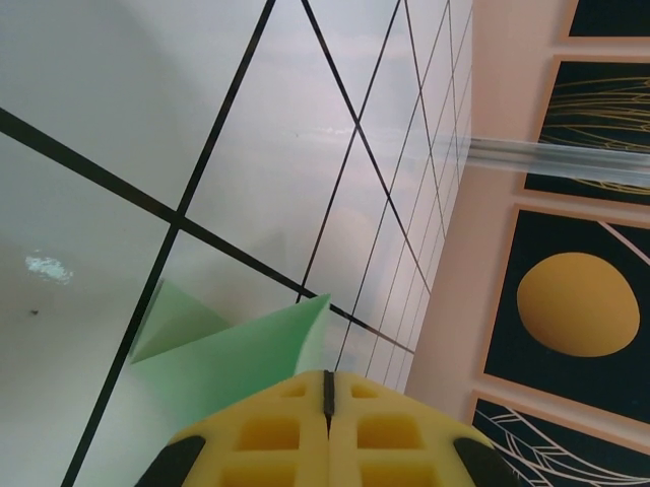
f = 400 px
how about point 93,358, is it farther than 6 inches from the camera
no
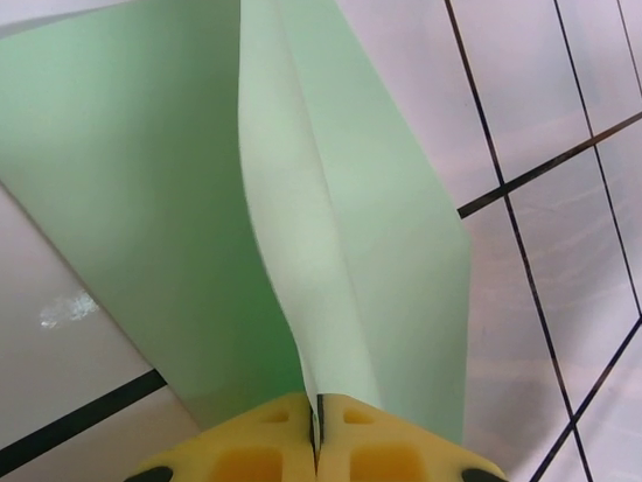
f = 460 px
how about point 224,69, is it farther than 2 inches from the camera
yes
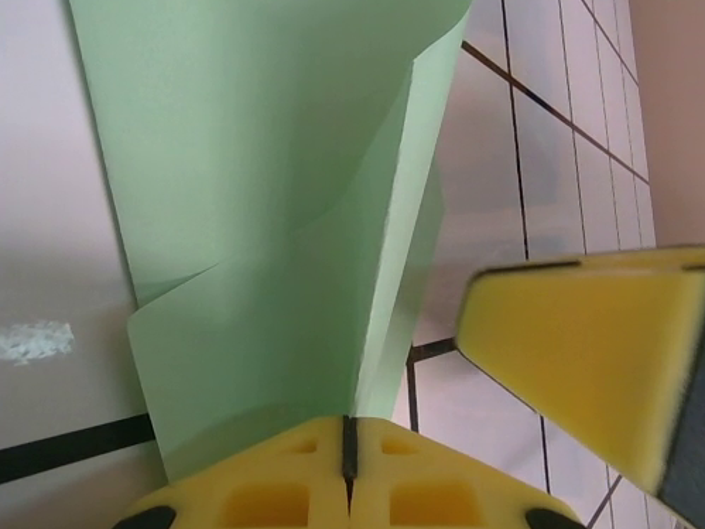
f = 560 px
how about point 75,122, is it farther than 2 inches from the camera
yes
